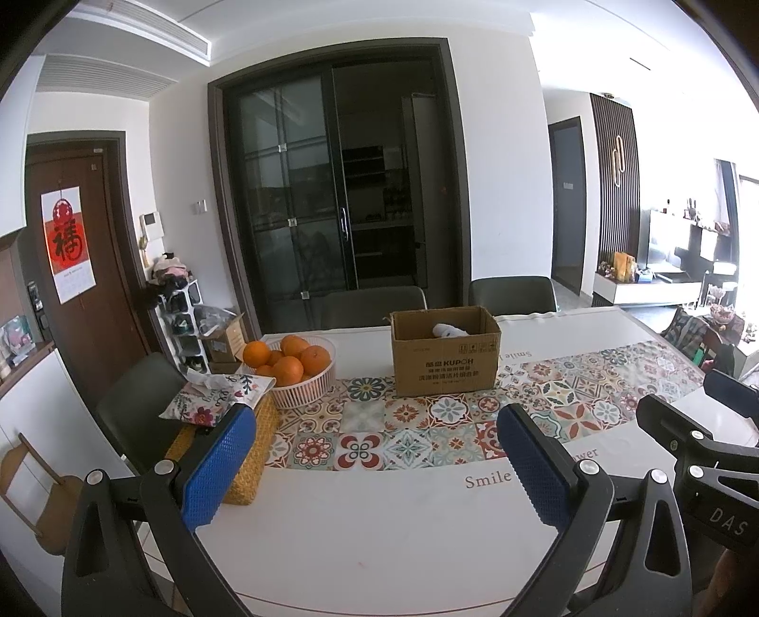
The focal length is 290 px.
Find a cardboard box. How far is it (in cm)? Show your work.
Position in the image: (430, 365)
Opposite edges: (392, 355), (499, 347)
Apparent size = sqrt((499 - 392)^2 + (355 - 347)^2) = 107 px
Physical size ≈ 22.9 cm
Distance = focal length * physical size / apparent size = 290 * 22.9 / 107 = 62.1 cm
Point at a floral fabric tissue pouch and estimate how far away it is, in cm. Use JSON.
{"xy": [207, 397], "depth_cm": 47.9}
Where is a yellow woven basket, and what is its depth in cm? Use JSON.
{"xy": [241, 493], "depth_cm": 38.7}
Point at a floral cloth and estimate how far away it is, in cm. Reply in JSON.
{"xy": [362, 427], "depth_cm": 57.8}
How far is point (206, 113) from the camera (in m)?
1.311
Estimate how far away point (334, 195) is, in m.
1.668
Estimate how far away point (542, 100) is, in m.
1.213
